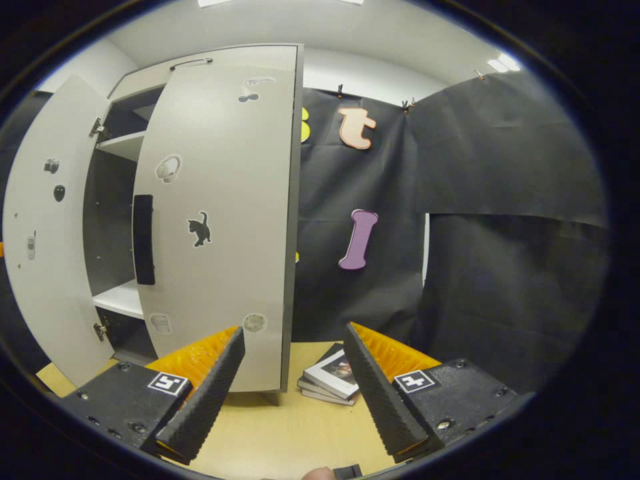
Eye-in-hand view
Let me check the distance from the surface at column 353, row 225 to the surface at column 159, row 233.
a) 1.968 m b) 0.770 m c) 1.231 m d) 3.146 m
b)
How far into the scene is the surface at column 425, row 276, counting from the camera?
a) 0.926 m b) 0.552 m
a)
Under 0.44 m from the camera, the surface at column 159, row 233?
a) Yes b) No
a)
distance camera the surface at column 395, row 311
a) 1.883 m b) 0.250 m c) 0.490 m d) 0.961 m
d)
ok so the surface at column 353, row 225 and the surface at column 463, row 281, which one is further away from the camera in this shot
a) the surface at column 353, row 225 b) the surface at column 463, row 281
a)
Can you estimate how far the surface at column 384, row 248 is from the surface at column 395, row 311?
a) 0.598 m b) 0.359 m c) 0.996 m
b)
